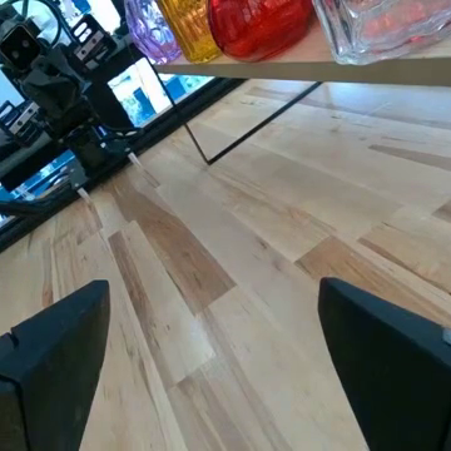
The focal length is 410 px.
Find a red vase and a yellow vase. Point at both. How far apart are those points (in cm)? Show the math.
Red vase: pixel (258, 26), depth ≈ 23.4 cm
Yellow vase: pixel (197, 30), depth ≈ 31.5 cm
Difference across the image ≈ 4.9 cm
Depth difference = 31.5 − 23.4 = 8.1 cm
Straight-line distance = √(difference across the image² + depth difference²) = √(4.9² + 8.1²) = 9.5 cm
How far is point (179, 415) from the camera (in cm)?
26.4
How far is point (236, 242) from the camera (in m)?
0.38
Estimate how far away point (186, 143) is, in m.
0.65
